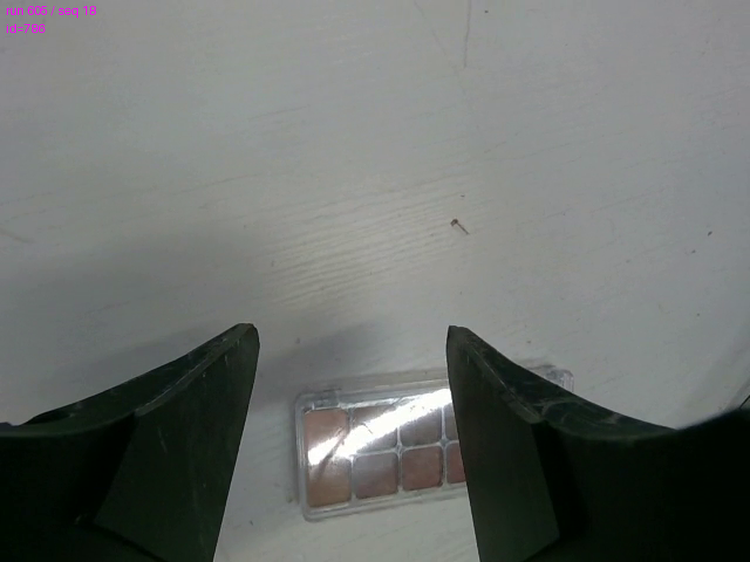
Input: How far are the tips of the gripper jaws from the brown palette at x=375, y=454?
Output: 7.7 cm
